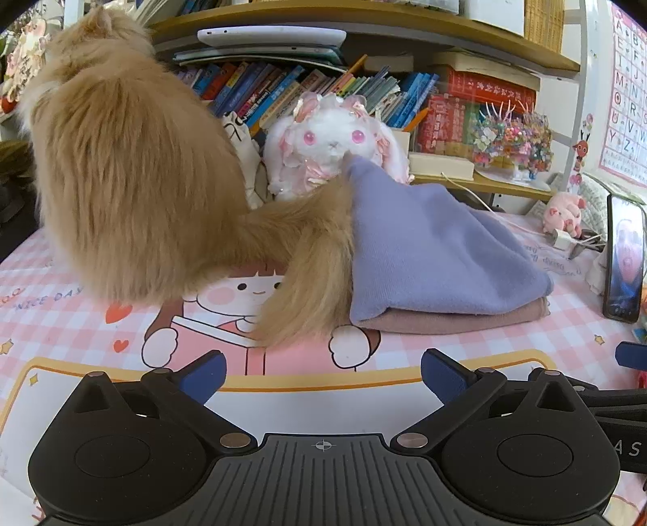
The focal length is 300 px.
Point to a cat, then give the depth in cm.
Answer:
[133,182], 21.3 cm

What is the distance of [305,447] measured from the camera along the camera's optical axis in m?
0.060

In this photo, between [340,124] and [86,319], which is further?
[340,124]

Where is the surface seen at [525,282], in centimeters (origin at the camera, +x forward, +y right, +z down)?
(22.3, 17.5, 0.3)

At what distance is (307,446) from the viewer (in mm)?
60

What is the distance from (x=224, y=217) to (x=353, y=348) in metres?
0.183

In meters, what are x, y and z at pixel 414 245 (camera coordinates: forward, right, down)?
(0.253, 0.077, -0.029)

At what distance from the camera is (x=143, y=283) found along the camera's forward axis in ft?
0.851

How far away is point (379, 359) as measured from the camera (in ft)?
0.743

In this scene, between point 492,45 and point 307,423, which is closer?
point 307,423

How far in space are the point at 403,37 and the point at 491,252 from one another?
1.458 feet

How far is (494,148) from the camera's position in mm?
461

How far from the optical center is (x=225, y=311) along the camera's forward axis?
0.267m

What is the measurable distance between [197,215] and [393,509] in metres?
0.277

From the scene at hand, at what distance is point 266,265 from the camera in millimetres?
325

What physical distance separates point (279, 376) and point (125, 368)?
133mm

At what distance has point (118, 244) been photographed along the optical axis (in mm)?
233

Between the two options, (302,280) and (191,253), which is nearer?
(302,280)
